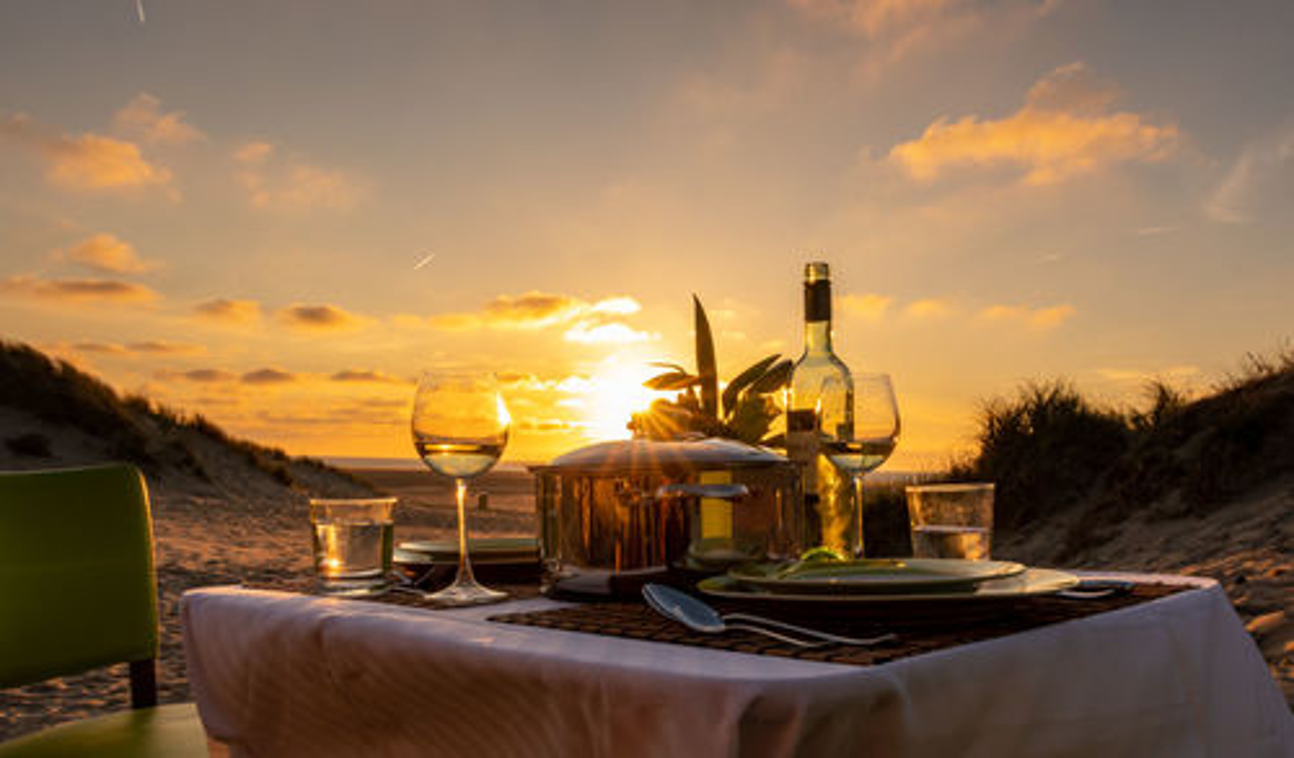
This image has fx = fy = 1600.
(1) Let's figure out how wide the wine bottle is.
A: 34 mm B: 108 mm C: 61 mm
Solution: C
(2) Compare the real-world size of the wine bottle and the placemat located at x=852, y=627. Which is larger?
A: the placemat B: the wine bottle
Solution: A
(3) how long the white plate located at x=969, y=593 is?
A: 139 mm B: 68 mm C: 283 mm D: 34 mm
Solution: C
